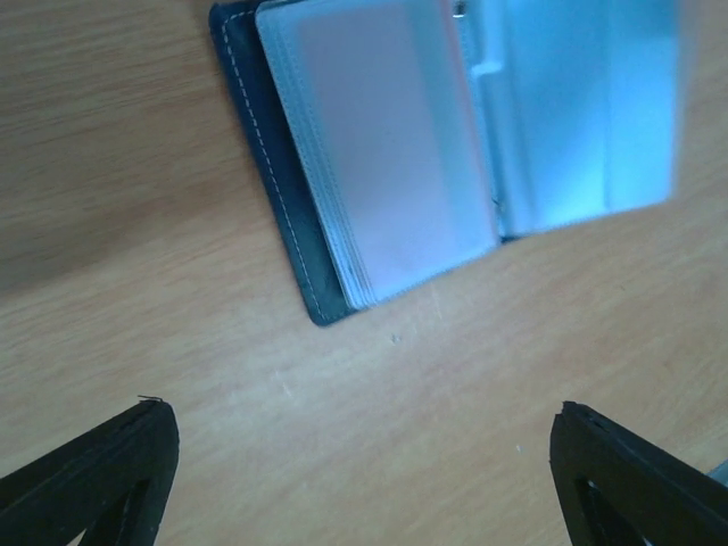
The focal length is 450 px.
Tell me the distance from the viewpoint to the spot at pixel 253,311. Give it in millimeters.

Somewhere near 151 mm.

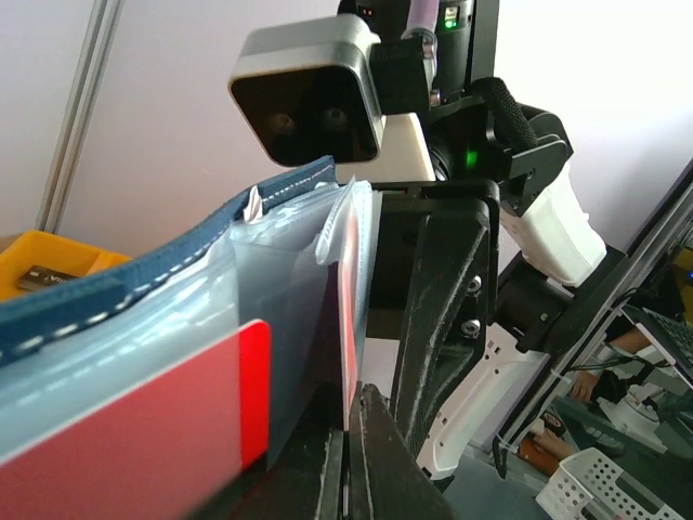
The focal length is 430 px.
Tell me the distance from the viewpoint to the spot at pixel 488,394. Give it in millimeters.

Somewhere near 473 mm.

